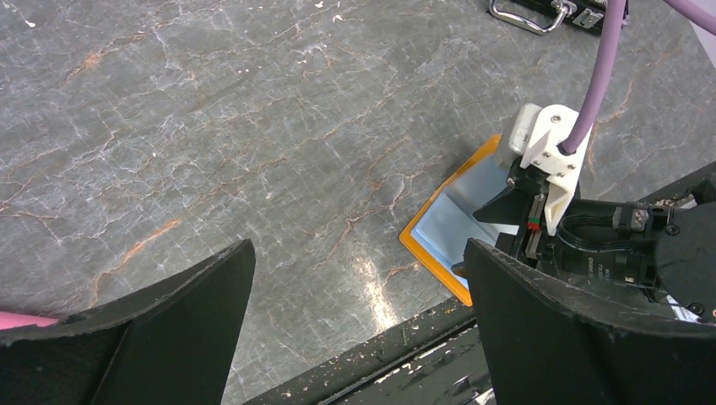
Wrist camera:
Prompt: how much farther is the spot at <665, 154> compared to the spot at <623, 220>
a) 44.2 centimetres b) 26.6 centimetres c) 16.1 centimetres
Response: b) 26.6 centimetres

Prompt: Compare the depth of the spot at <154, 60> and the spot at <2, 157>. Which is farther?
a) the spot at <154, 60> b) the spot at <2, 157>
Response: a) the spot at <154, 60>

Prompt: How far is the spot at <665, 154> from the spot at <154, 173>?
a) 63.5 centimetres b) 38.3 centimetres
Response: a) 63.5 centimetres

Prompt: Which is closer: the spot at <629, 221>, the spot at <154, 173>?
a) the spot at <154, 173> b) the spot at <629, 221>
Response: b) the spot at <629, 221>

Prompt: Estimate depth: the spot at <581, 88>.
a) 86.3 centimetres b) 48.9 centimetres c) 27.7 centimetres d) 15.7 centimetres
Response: b) 48.9 centimetres

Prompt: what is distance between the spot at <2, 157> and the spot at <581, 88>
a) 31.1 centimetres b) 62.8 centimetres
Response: b) 62.8 centimetres

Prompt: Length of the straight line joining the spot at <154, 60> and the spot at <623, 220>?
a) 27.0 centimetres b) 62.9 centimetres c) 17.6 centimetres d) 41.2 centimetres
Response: d) 41.2 centimetres

